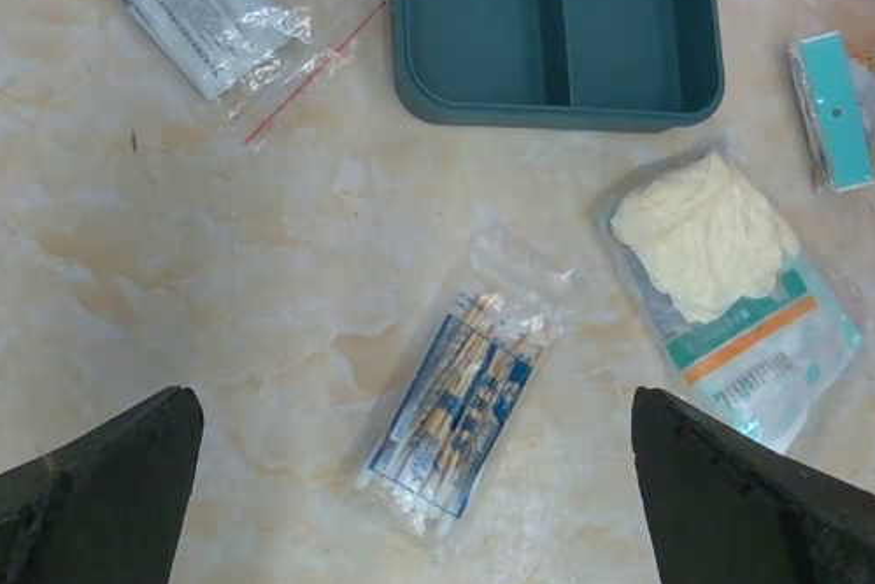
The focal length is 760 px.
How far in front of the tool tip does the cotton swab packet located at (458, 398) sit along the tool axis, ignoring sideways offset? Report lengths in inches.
3.8
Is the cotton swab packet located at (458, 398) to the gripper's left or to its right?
right
